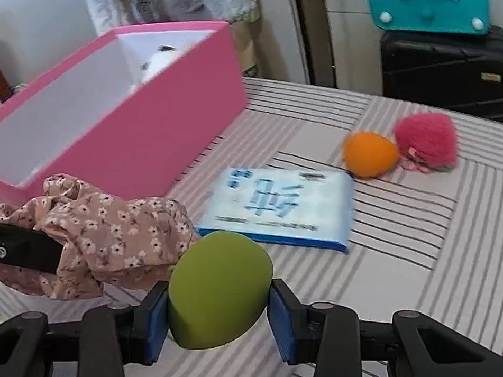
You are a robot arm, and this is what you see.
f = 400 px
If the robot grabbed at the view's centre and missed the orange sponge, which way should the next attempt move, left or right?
right
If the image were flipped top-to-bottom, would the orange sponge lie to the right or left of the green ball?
right
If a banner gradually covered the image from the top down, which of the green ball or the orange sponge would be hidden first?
the orange sponge
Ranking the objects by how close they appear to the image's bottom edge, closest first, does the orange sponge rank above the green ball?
no
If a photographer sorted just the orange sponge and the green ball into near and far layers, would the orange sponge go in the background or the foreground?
the background
